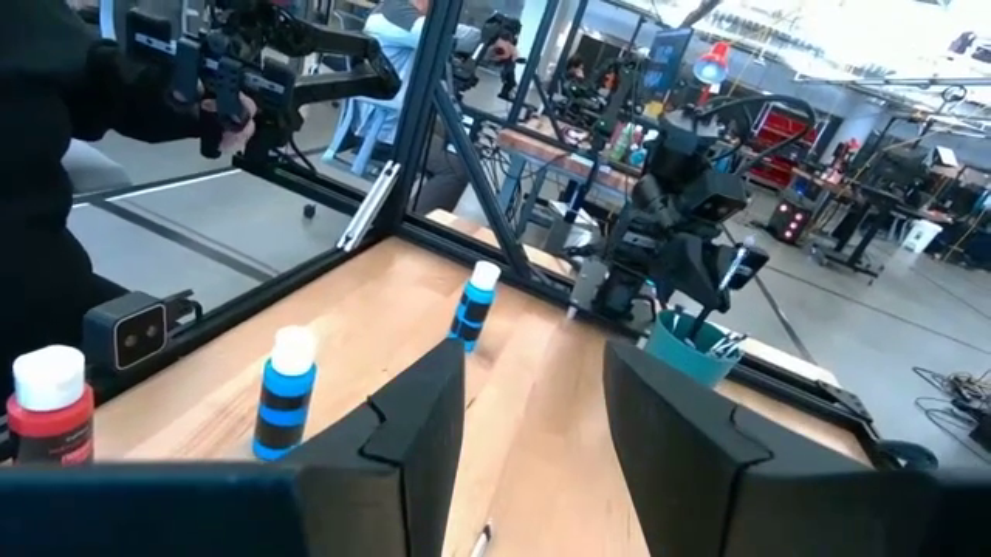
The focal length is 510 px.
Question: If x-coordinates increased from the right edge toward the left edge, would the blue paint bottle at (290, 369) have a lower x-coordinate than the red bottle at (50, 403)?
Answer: Yes

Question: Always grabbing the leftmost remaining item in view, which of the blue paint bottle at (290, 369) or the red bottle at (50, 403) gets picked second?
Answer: The blue paint bottle

